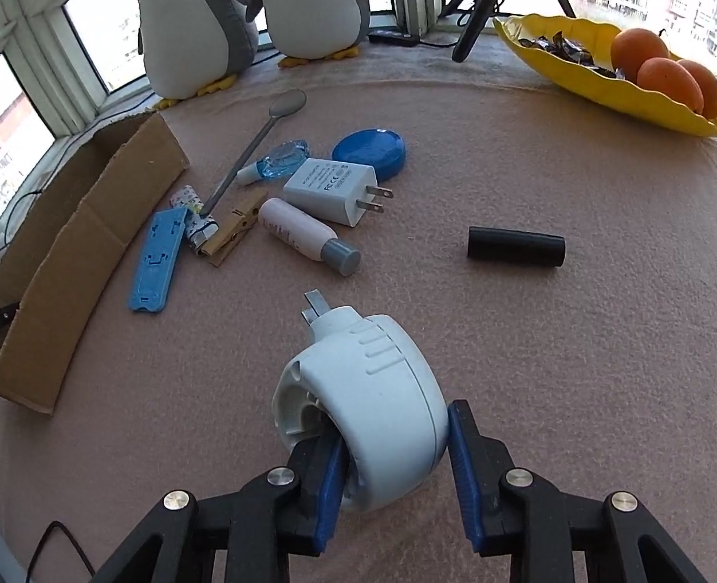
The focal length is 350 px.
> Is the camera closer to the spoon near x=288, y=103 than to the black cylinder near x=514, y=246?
No.
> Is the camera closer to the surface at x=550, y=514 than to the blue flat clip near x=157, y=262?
Yes.
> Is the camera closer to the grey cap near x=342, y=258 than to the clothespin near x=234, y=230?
Yes.
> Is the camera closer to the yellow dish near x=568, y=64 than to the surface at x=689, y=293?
No.
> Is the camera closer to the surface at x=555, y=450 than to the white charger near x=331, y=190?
Yes.
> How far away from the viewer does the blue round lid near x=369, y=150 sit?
It's 22.3cm away.
